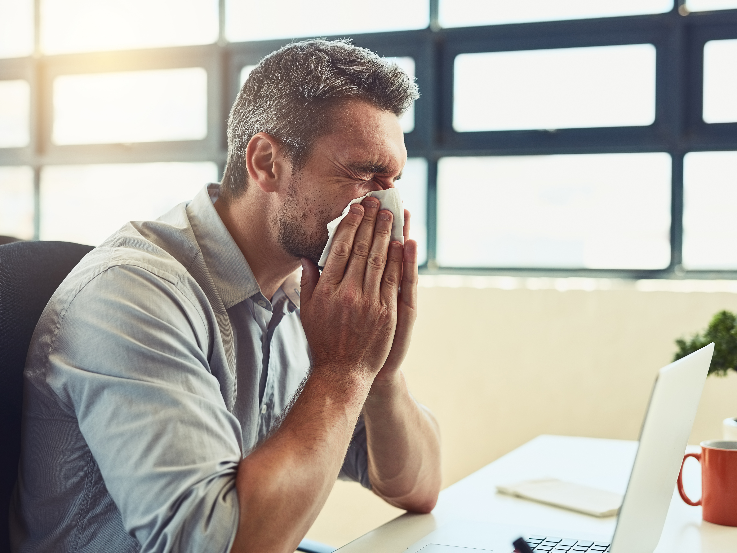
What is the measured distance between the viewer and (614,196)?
2.52 metres

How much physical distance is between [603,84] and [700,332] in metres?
0.87

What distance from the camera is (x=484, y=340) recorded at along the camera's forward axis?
8.13ft

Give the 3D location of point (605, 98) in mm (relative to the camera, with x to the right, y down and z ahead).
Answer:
(780, -585, 2536)

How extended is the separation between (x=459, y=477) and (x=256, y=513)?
178 cm

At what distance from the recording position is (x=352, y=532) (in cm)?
259

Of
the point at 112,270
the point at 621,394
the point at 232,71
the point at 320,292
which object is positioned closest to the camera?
the point at 112,270

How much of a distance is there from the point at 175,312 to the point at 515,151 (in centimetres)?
187

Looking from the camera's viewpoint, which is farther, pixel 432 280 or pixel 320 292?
pixel 432 280

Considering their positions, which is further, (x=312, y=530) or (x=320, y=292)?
(x=312, y=530)

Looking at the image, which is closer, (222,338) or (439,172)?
(222,338)

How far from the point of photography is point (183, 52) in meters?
2.91

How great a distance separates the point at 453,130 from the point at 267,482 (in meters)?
2.03

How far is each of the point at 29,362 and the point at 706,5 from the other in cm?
229

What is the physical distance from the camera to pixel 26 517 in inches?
38.4

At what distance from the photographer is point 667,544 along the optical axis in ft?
3.41

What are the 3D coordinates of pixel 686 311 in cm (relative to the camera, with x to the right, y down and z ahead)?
(95, 10, 231)

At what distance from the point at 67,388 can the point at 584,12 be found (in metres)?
2.18

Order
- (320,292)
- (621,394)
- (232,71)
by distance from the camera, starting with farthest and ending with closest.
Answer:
(232,71), (621,394), (320,292)

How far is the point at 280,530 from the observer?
847 millimetres

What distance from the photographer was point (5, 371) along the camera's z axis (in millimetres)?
954

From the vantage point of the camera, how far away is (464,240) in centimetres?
269

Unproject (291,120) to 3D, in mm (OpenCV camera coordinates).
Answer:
(-122, -245, 1209)
